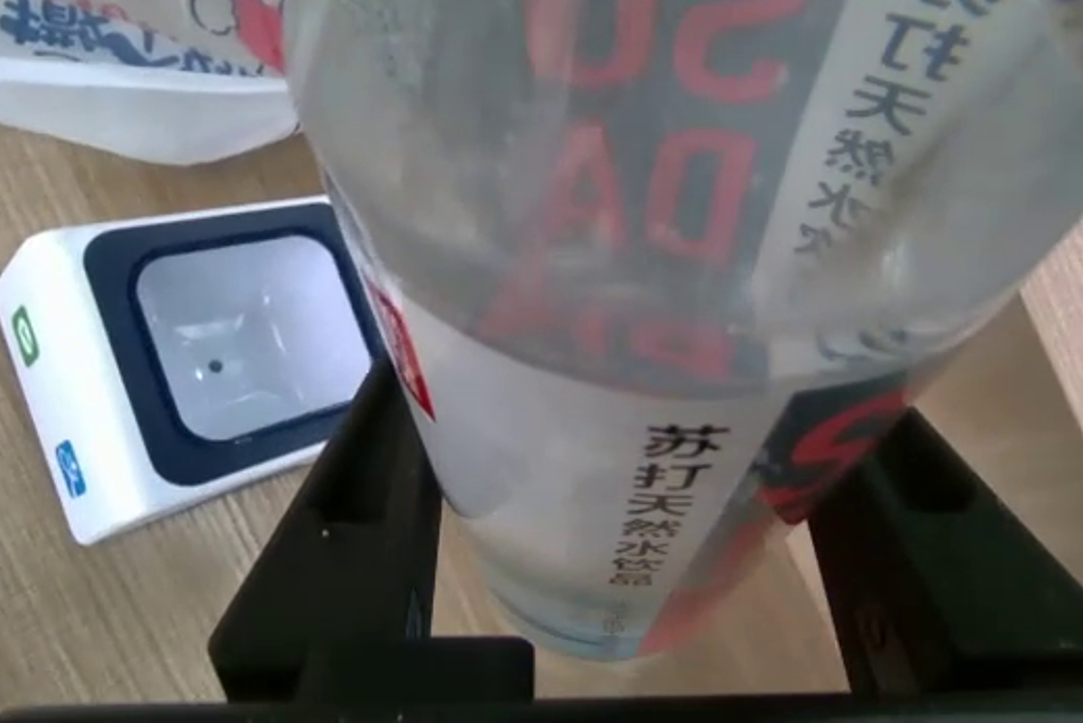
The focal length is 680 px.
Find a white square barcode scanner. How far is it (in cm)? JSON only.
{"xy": [188, 330], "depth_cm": 23.3}
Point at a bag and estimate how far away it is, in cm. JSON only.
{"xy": [173, 96], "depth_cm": 22.8}
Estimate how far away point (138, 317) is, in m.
0.223
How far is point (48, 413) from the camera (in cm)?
22.1
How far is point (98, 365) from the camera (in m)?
0.213
